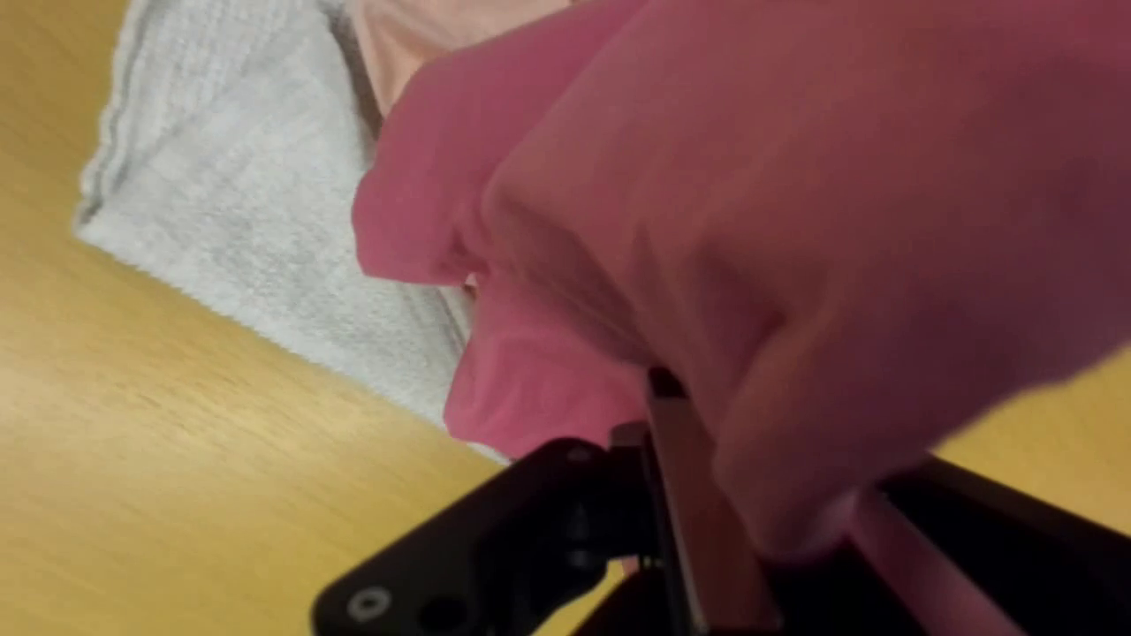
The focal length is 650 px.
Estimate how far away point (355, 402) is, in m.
0.303
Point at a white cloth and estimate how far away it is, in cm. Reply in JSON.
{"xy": [225, 169], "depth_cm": 25.2}
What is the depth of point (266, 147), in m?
0.253
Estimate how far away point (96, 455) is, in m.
0.280
